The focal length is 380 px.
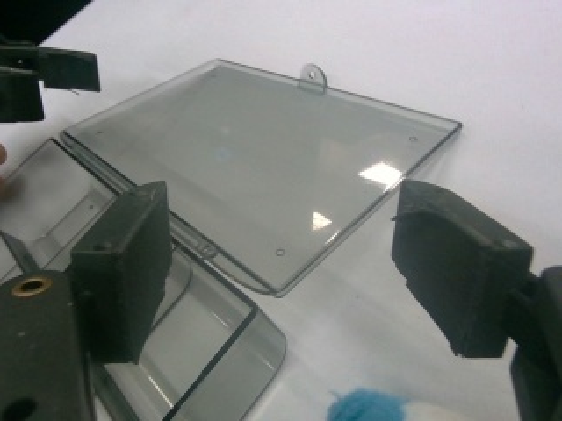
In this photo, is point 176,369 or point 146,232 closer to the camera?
point 146,232

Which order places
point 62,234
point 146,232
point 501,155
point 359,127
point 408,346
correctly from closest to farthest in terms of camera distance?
point 146,232, point 408,346, point 501,155, point 359,127, point 62,234

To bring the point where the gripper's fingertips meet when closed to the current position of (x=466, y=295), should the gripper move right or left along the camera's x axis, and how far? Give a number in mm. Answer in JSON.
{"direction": "right", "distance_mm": 35}

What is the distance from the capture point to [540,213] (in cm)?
15.1

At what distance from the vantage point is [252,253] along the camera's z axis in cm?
17.9

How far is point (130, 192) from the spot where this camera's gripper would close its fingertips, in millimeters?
45

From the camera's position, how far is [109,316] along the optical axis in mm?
70

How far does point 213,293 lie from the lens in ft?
0.567

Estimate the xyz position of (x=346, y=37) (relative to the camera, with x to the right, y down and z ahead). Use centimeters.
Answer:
(4.2, -11.3, 25.1)

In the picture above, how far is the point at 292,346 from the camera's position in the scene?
0.150 meters

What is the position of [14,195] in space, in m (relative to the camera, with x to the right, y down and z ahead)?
(-0.152, -0.008, 0.207)

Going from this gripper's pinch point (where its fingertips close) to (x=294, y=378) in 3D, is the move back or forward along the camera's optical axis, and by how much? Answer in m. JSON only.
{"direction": "forward", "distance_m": 0.030}

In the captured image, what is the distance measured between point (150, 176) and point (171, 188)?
22mm

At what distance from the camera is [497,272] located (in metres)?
0.073

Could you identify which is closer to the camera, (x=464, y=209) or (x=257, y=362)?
(x=464, y=209)

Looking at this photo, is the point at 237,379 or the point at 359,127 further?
the point at 359,127

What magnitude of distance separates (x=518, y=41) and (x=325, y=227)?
14.1cm

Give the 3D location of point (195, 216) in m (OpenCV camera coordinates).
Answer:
(-0.046, 0.003, 0.203)

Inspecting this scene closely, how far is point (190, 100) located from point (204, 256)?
0.560ft

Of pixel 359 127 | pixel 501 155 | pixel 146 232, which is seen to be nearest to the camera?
pixel 146 232

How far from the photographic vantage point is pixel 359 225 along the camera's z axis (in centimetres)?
16.8

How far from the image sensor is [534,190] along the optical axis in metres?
0.157

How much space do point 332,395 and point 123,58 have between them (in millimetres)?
331

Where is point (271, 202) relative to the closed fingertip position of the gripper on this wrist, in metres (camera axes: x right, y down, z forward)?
(-0.006, -0.010, 0.080)

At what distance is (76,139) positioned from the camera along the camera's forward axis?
209mm

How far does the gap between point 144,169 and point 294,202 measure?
4.26 inches

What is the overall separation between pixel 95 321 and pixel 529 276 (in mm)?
82
